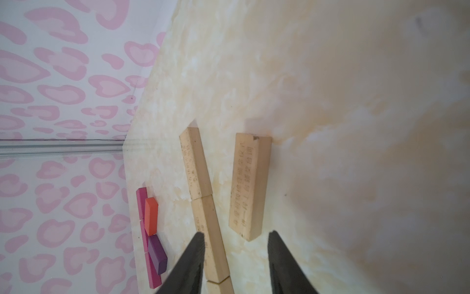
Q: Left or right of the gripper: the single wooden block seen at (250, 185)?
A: To line up with the single wooden block seen at (250, 185), the gripper must shift right.
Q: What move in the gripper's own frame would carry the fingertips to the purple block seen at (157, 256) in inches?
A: Using the gripper's own axes, the move from the fingertips to the purple block seen at (157, 256) is 5.2 inches left, 7.8 inches down and 4.4 inches forward.
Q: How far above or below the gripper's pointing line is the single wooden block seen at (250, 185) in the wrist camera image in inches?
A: To bring the jaws onto the single wooden block seen at (250, 185) vertically in the wrist view, the gripper should travel 0.4 inches up.
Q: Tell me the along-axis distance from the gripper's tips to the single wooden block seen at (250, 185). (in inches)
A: The forward distance from the fingertips along the gripper's axis to the single wooden block seen at (250, 185) is 1.4 inches.
